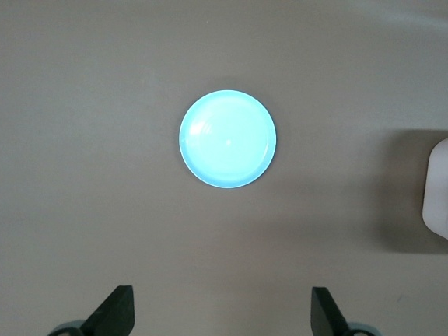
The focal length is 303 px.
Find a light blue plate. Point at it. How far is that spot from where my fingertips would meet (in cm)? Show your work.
Where the fingertips would meet: at (222, 303), depth ≈ 16.4 cm
Light blue plate: at (228, 139), depth ≈ 58.6 cm
Forward = object depth − fingertip depth = 58.6 − 16.4 = 42.2 cm
Right of the fingertips ≈ -1.5 cm
Down from the fingertips ≈ -16.0 cm
Distance = √(forward² + right² + down²) = √(42.2² + (-1.5)² + (-16.0)²) = 45.2 cm
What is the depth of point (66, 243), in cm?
61.3
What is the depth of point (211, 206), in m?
0.612
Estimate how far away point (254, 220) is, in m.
0.618
